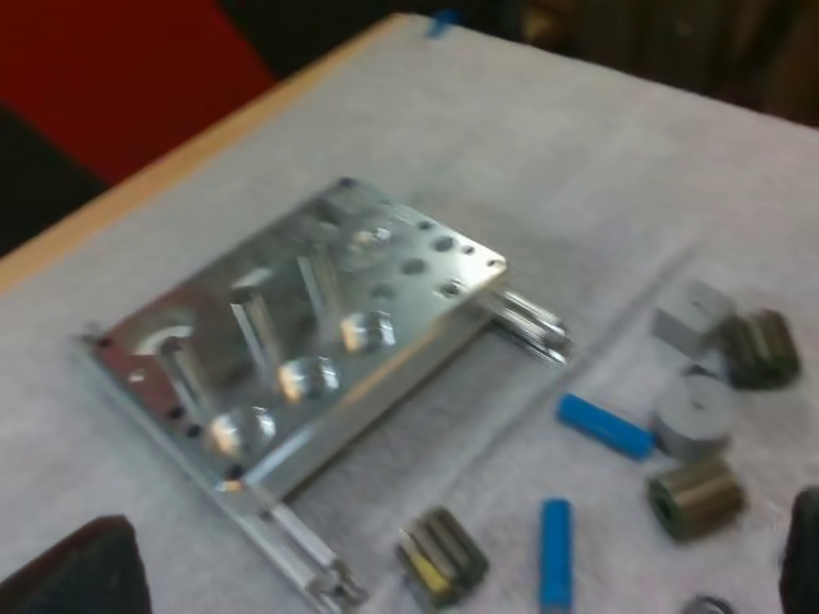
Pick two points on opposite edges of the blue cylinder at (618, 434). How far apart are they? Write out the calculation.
True size ≈ 6.2 cm
Edge pixels: (559, 405), (651, 450)
Size in pixels = √((651 - 559)² + (450 - 405)²) = 102 px
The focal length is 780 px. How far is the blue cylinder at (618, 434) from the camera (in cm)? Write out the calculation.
Depth = focal length · true size / size in pixels = 780 · 6.2 / 102 = 47.4 cm
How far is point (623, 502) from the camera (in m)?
0.46
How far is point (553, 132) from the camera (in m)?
0.72
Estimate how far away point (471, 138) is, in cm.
72.8
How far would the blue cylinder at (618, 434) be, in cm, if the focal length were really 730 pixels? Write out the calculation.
Depth = focal length · true size / size in pixels = 730 · 6.2 / 102 = 44.4 cm
